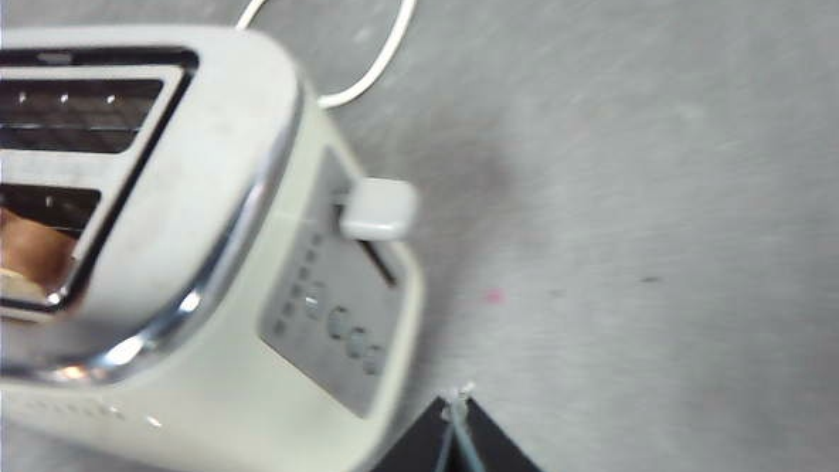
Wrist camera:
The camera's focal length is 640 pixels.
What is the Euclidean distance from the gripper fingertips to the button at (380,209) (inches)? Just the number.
6
